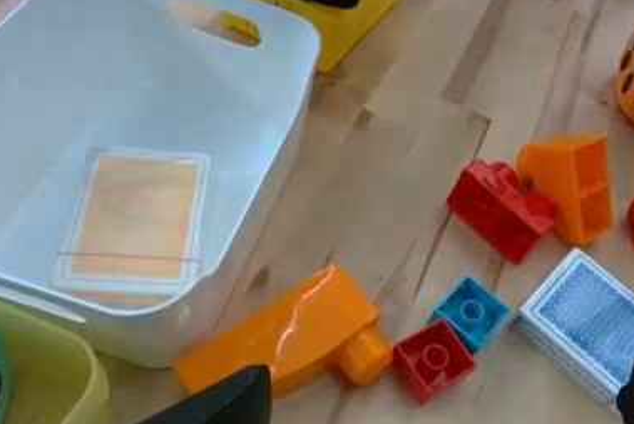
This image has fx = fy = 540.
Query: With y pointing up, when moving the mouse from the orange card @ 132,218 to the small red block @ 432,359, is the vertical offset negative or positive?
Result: Negative
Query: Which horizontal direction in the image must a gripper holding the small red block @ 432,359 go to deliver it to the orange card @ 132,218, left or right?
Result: Left
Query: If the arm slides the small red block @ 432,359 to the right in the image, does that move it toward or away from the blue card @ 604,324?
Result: Toward
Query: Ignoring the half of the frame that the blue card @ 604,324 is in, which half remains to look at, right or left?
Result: Left
